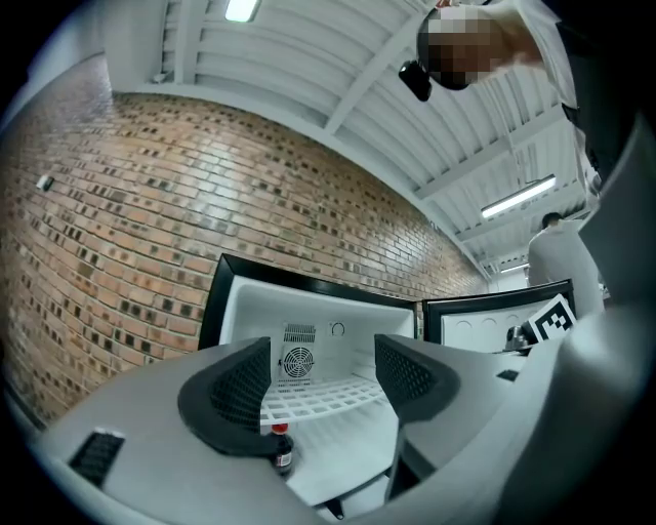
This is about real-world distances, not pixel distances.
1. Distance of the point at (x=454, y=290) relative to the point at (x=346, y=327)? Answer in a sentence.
In the real scene, the point at (x=346, y=327) and the point at (x=454, y=290) are separated by 213.9 centimetres, point to point.
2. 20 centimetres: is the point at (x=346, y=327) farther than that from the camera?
yep
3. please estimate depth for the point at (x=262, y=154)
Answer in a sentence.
Measured from the camera, the point at (x=262, y=154) is 81.5 centimetres away.
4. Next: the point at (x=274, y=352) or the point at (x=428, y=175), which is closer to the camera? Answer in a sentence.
Of the two, the point at (x=274, y=352) and the point at (x=428, y=175), the one nearest the camera is the point at (x=274, y=352).
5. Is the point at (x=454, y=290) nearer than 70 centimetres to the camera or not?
nope
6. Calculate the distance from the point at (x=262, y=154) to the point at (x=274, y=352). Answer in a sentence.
Measured point to point, the point at (x=262, y=154) and the point at (x=274, y=352) are 104.1 centimetres apart.
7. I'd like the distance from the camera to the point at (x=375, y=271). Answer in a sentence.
The point at (x=375, y=271) appears at a camera distance of 101.8 centimetres.
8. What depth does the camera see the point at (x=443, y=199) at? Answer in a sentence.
The z-distance from the camera to the point at (x=443, y=199) is 199.6 centimetres.
